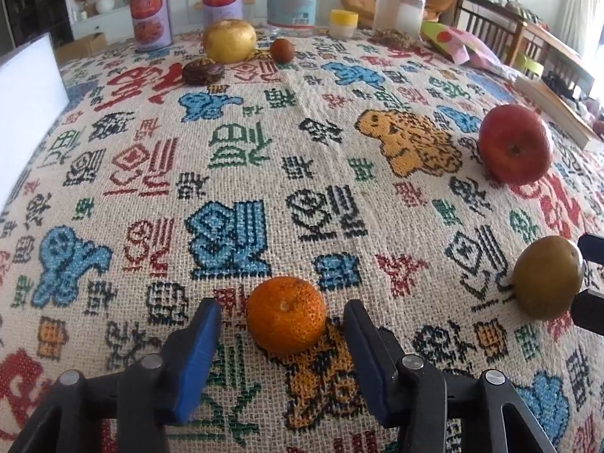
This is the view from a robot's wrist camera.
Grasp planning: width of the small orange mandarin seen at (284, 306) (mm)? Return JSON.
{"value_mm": 30}
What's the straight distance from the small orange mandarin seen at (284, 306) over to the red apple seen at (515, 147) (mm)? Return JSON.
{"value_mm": 201}
